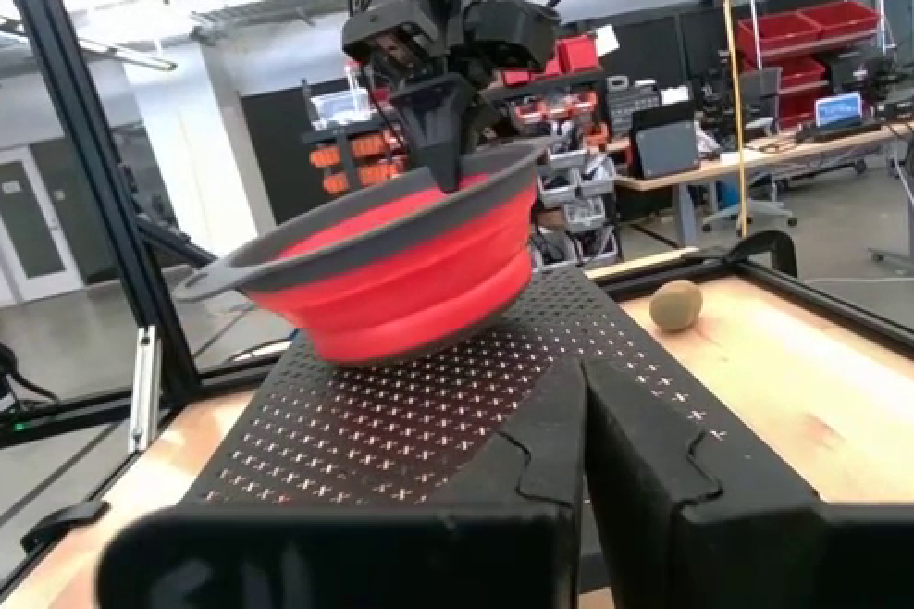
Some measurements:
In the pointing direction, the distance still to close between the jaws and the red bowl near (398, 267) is 15.7 cm.
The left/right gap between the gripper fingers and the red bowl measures 6.5 cm to the left.
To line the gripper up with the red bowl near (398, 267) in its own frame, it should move 6.5 cm to the left and 3.4 cm down.
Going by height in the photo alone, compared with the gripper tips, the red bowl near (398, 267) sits higher.
